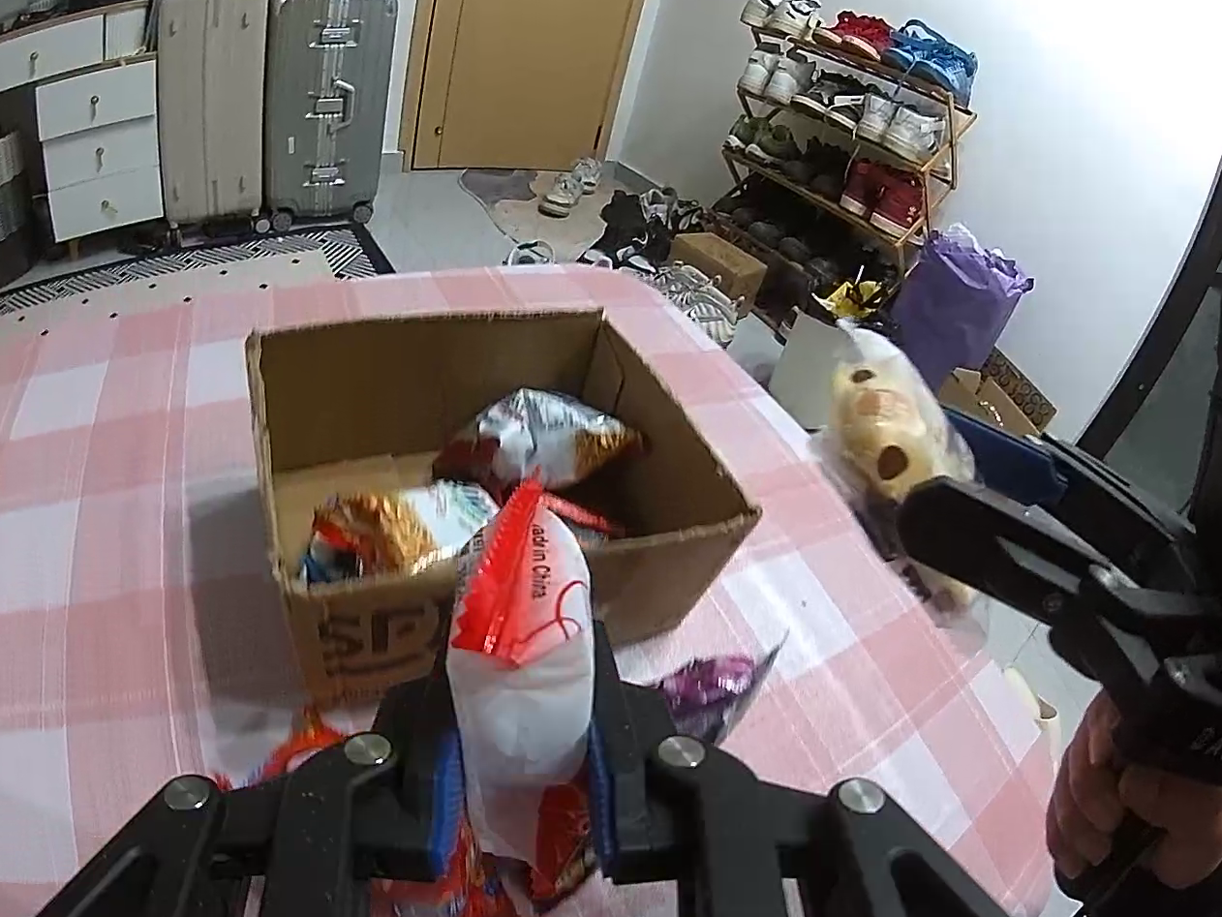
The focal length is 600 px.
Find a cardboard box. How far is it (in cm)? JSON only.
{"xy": [717, 257], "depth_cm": 164.2}
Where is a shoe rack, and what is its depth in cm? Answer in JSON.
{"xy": [942, 166], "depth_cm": 119.1}
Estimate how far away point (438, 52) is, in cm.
185.3
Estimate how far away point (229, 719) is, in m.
0.243
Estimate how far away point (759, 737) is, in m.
0.290
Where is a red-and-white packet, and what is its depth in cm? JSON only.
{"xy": [523, 646], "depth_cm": 7.9}
